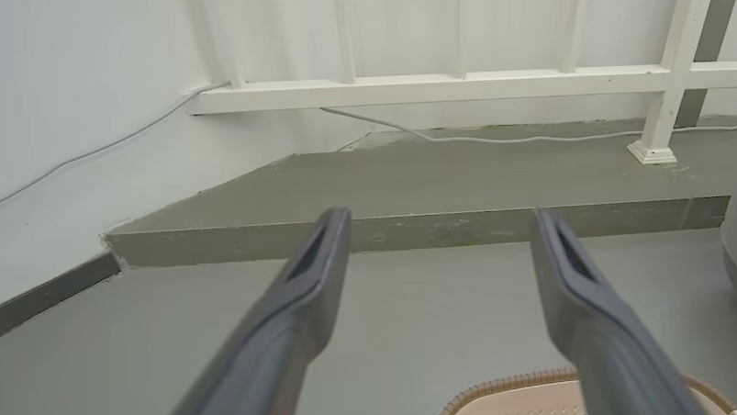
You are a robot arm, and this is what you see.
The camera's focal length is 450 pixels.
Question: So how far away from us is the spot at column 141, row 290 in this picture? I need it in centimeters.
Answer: Roughly 79.3 cm.

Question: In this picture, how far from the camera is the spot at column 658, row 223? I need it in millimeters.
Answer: 755 mm.

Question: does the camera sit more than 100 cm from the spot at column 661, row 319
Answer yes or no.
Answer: no

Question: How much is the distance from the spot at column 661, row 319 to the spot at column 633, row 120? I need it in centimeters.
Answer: About 56.7 cm apart.

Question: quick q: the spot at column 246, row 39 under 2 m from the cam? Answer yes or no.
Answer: yes

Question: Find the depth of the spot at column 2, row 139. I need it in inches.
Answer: Depth: 25.4 in.

